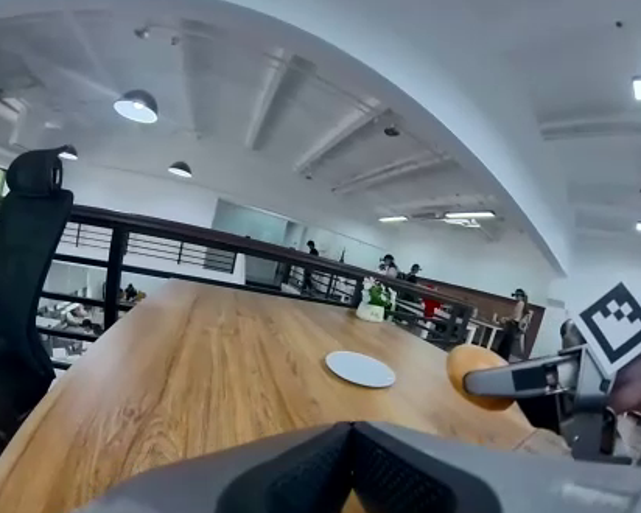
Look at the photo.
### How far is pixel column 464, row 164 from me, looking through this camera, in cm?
177.6 centimeters.

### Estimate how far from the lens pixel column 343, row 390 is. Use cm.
32.4 centimeters.

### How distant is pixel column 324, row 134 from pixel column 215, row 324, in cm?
469.4 centimeters.

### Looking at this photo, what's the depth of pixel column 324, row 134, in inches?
174.4 inches.

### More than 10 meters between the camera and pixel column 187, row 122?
No.

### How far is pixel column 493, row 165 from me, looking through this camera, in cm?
175.6 centimeters.

